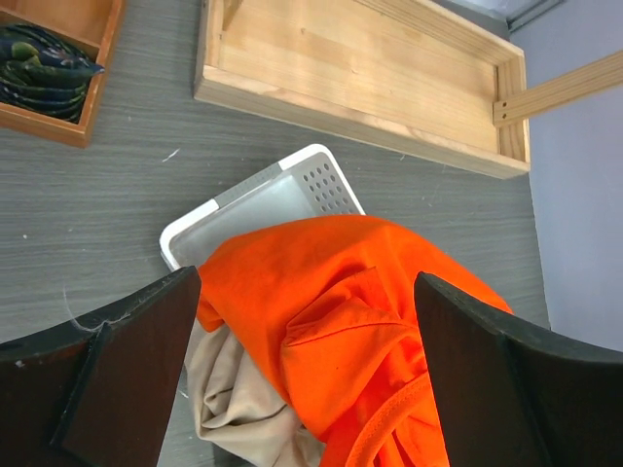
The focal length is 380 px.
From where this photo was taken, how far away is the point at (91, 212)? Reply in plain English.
It's roughly 15.0 inches from the lens.

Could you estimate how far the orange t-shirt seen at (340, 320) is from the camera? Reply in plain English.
The camera is 9.7 inches from the orange t-shirt seen at (340, 320).

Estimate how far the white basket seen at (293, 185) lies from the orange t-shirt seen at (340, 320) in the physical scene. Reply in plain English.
About 10.8 inches, straight-line.

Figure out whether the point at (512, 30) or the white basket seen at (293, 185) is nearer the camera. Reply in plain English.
The white basket seen at (293, 185) sits closer.

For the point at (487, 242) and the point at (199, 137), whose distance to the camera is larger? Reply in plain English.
Looks like the point at (487, 242).

